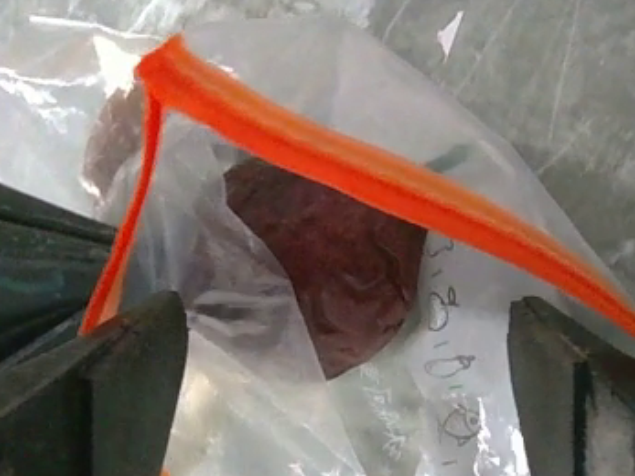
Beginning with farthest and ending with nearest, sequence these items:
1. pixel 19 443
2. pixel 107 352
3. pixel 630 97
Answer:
1. pixel 630 97
2. pixel 107 352
3. pixel 19 443

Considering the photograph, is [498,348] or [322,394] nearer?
[498,348]

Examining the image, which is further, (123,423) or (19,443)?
(123,423)

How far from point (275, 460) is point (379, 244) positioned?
91 mm

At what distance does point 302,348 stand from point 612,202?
77mm

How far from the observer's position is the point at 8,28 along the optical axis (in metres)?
0.422

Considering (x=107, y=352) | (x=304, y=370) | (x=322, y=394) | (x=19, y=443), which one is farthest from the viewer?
(x=322, y=394)

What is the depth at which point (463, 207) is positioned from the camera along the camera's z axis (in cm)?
12.2

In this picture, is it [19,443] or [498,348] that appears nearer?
[19,443]

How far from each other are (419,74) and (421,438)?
0.090m

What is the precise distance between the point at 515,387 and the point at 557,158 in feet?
0.157

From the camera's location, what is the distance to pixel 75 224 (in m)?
0.193

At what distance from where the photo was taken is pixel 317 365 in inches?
6.77

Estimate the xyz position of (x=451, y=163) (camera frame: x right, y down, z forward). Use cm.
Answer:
(2.9, -1.6, 15.3)

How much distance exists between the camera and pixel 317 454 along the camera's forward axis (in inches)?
8.19

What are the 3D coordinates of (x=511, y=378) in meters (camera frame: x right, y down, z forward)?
(0.039, 0.028, 0.143)

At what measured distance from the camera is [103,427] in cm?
10.8

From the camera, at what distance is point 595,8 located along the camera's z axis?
137 millimetres

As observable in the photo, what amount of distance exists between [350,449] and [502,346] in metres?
0.065

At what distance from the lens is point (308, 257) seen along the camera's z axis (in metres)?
0.164

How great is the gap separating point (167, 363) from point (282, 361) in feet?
0.129

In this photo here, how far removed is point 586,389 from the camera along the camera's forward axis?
9.3 centimetres

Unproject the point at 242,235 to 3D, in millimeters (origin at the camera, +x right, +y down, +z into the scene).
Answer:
(-17, -1, 167)
